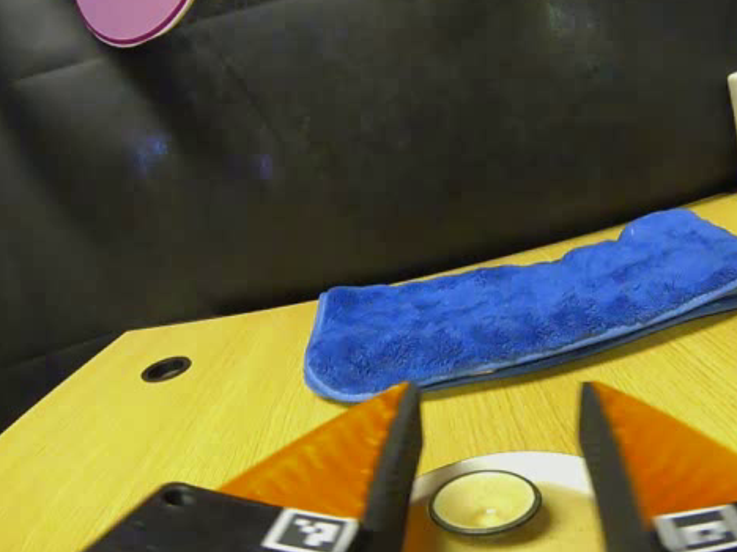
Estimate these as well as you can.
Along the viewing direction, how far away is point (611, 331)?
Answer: Around 25.7cm.
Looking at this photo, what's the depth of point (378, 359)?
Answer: Around 30.7cm.
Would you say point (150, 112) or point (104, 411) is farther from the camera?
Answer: Point (150, 112).
